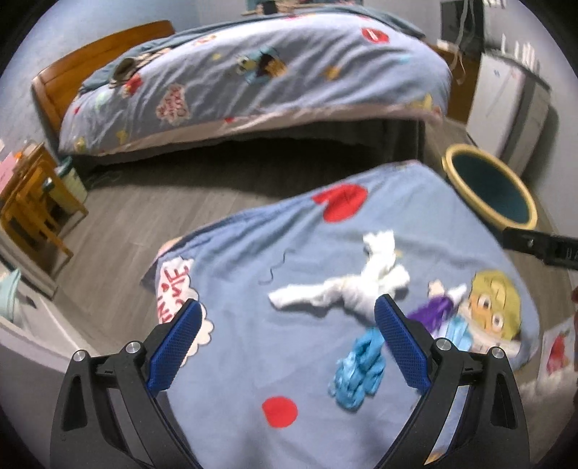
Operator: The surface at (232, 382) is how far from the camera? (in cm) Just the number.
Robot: 19.5
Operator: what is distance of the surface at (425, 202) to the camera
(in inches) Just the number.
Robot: 12.6
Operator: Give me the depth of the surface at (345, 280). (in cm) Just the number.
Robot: 23.7
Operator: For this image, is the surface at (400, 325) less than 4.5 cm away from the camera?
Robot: nope
